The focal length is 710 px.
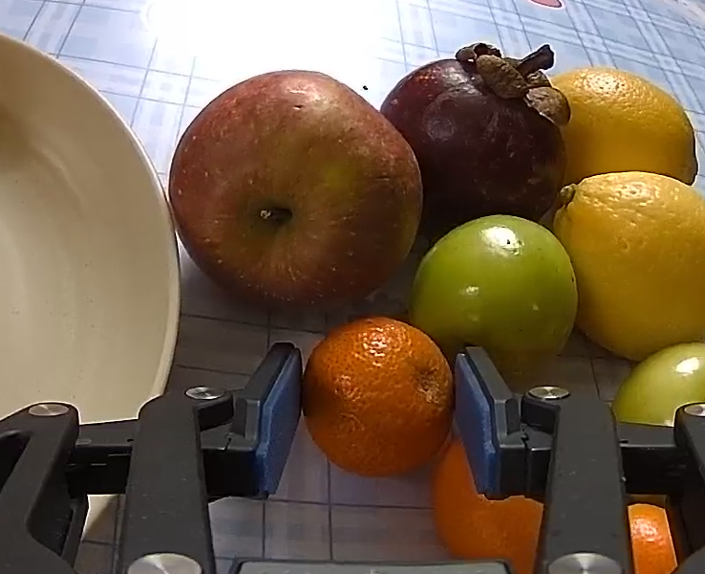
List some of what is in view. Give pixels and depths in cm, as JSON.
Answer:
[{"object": "dark mangosteen", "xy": [476, 138], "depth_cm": 19.7}, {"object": "cream plate", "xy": [103, 157], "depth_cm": 18.7}, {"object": "red apple", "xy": [294, 205], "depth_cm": 16.6}, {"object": "small mandarin", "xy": [377, 396], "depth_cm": 14.4}]

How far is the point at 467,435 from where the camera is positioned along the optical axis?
0.423 feet

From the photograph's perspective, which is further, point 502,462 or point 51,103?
point 51,103

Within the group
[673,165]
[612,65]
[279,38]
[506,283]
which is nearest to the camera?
[506,283]

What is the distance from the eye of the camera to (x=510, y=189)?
7.87 inches

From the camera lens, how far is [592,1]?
1.243 feet

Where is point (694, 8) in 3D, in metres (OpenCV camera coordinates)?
(0.240, -0.189, 0.428)

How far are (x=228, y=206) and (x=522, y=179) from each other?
85 millimetres

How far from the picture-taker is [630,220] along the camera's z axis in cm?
19.1

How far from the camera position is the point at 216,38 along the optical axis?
265 millimetres

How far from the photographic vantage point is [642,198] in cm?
19.3

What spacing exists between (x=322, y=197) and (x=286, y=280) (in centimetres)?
2.3

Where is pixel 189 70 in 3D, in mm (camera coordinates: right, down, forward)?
(-61, -79, 250)

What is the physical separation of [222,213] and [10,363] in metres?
0.07

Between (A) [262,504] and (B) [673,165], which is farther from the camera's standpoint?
(B) [673,165]

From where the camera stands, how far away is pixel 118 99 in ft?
0.76

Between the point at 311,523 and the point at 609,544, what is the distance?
0.11 m

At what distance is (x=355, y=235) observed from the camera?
169 mm
